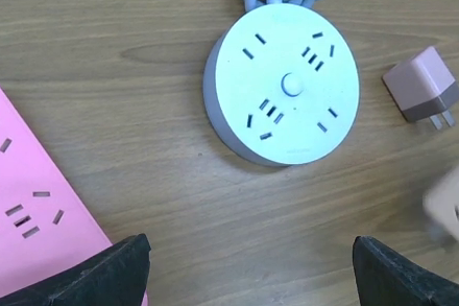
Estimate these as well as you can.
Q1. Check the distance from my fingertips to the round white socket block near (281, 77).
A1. 13.8 cm

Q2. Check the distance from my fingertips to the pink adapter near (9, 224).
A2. 11.9 cm

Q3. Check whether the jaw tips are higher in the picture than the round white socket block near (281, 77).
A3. no

